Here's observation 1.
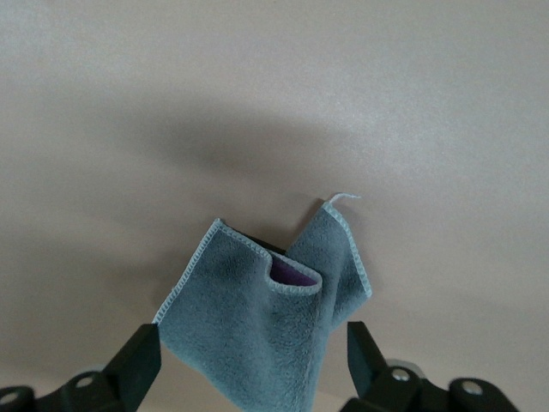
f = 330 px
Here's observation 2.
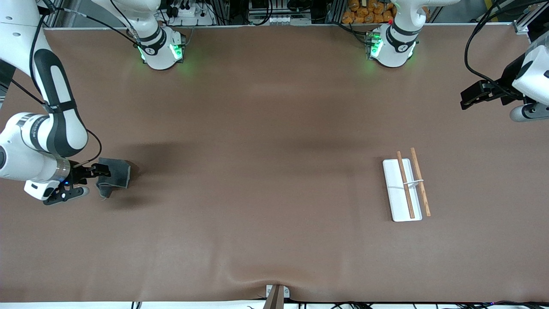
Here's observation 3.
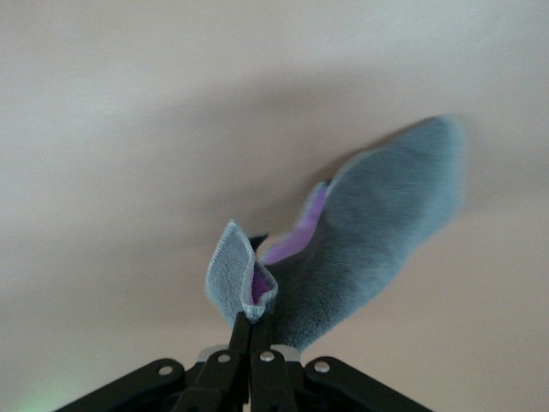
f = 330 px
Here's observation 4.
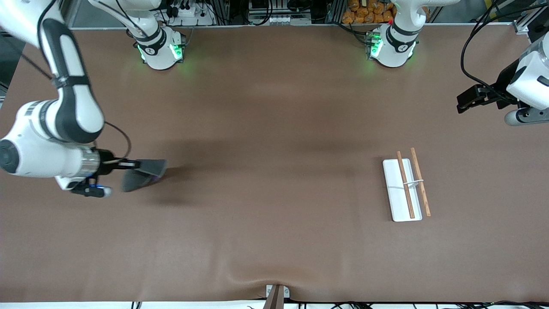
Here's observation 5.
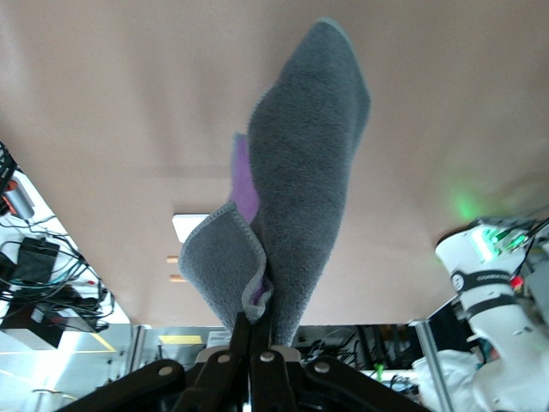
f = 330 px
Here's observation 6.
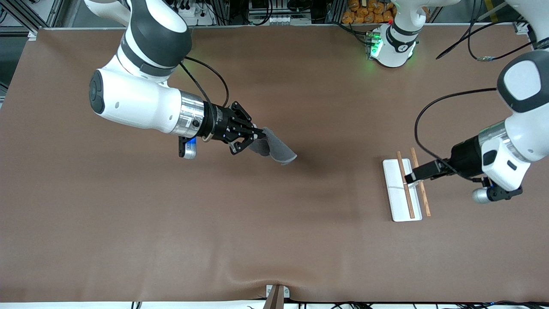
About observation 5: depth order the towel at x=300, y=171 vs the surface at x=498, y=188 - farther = The surface at x=498, y=188.
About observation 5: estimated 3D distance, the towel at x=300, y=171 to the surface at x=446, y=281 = 111.2 centimeters.
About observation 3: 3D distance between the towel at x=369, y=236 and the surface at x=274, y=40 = 18.3 centimeters.
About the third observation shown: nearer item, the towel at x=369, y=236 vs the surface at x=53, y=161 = The towel at x=369, y=236.
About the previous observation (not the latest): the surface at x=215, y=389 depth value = 9.4 centimeters.
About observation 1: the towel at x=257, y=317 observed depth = 21.3 centimeters.
